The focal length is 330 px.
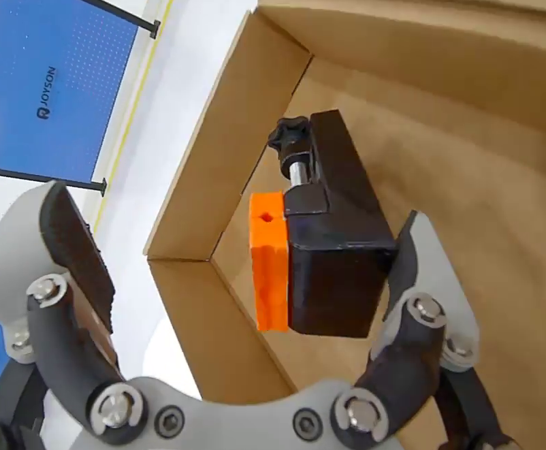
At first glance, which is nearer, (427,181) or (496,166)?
(496,166)

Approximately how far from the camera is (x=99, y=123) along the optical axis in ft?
7.72

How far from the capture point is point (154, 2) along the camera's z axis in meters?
2.09

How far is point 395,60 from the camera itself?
0.17m

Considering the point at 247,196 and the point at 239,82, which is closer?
the point at 239,82

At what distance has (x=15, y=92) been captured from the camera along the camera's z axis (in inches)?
74.10

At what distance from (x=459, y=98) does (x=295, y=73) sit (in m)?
0.12

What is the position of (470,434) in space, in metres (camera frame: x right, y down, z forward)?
(0.044, 0.046, 0.078)

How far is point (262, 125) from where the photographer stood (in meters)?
0.25

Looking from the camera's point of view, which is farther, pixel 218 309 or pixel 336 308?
pixel 218 309

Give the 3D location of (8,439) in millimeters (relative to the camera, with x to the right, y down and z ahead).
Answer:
(-54, 45, 61)

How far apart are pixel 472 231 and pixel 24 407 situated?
18.2cm

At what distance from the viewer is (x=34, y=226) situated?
7.8cm

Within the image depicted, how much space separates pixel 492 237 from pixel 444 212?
2.4cm

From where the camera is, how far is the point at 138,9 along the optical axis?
2051 millimetres

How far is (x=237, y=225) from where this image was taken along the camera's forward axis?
275 mm

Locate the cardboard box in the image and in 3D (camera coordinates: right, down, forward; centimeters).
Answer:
(230, 136), at (-3.1, -6.6, 23.9)

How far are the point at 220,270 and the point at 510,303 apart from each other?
0.20 metres
